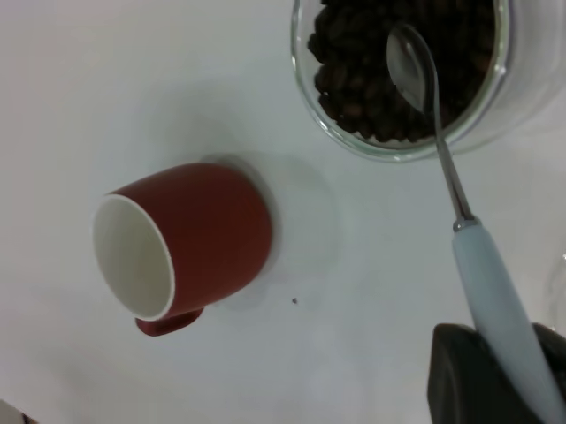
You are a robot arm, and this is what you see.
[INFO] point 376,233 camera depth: 31.6 centimeters.
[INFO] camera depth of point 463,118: 20.0 centimeters.
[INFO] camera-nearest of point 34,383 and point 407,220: Point 407,220.
